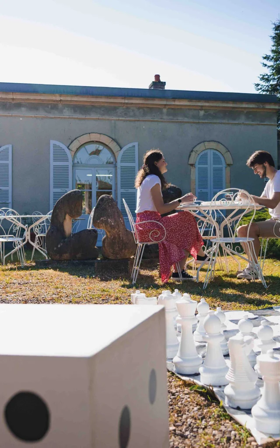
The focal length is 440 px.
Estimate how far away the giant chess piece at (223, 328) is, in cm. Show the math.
Endpoints: (218, 307), (227, 355)
Actual span ≈ 27.2 cm
Apparent span = √((227 − 218)² + (355 − 307)²) = 49 px
Distance from the camera = focal length × actual span / apparent span = 440 × 27.2 / 49 = 244.2 cm
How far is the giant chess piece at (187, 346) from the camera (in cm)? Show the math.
Endpoints: (191, 300), (186, 375)
Actual span ≈ 37.6 cm
Apparent span = √((191 − 186)² + (375 − 300)²) = 75 px
Distance from the camera = focal length × actual span / apparent span = 440 × 37.6 / 75 = 220.6 cm
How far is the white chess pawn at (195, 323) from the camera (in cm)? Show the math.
Endpoints: (180, 297), (181, 332)
Actual span ≈ 20.8 cm
Apparent span = √((181 − 180)² + (332 − 297)²) = 35 px
Distance from the camera = focal length × actual span / apparent span = 440 × 20.8 / 35 = 261.5 cm
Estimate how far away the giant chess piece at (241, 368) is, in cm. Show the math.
Endpoints: (242, 336), (241, 409)
Actual span ≈ 29.2 cm
Apparent span = √((242 − 241)² + (409 − 336)²) = 73 px
Distance from the camera = focal length × actual span / apparent span = 440 × 29.2 / 73 = 176.0 cm
